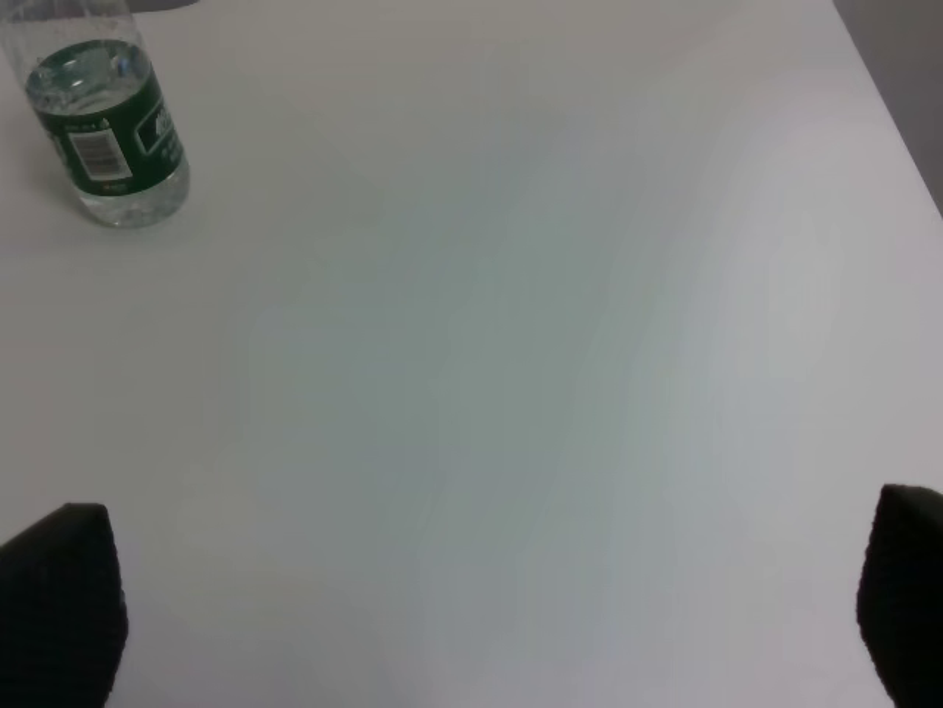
To aim at the bottle, where should the TCP go, across and up or down?
That's 6.7 in left and 1.6 in up.
How far away along the pointing direction is the green label from the gripper fingertips?
13.8 in or so.
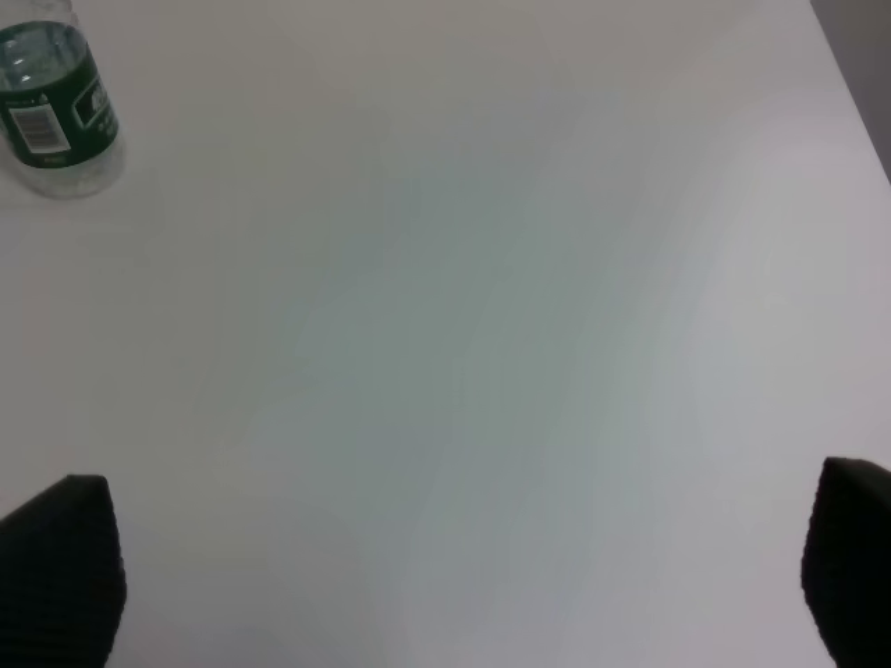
To aim at the green label, where should the TCP go, across and up or down?
That's 6.6 in left and 0.5 in up.
How far away along the pointing direction is the green label from the gripper fingertips?
11.6 in or so.
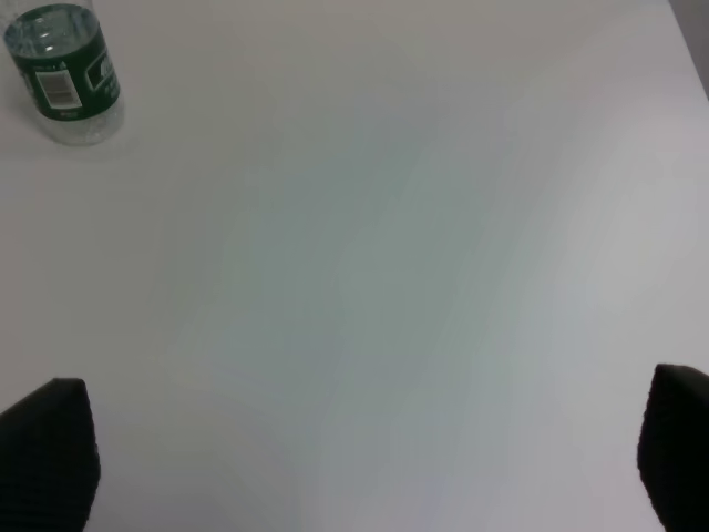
To aim at the green label, where should the TCP go, across and up or down?
That's 6.0 in left and 0.8 in up.
How far away along the pointing direction is the bottle from the gripper fingertips?
11.2 in or so.
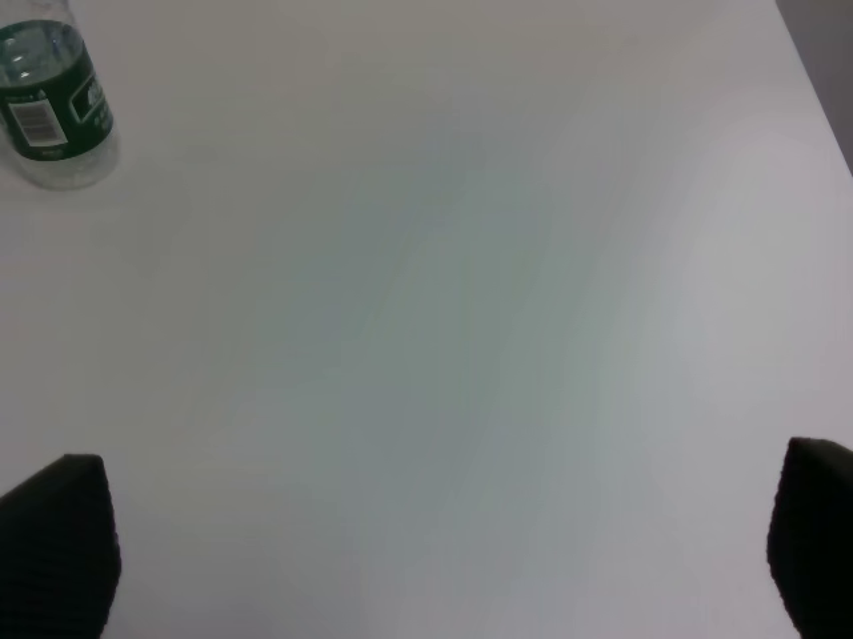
To aim at the green label, where should the TCP go, across and up or down?
That's 6.6 in left and 0.5 in up.
How far away along the pointing direction is the green label from the gripper fingertips?
11.6 in or so.
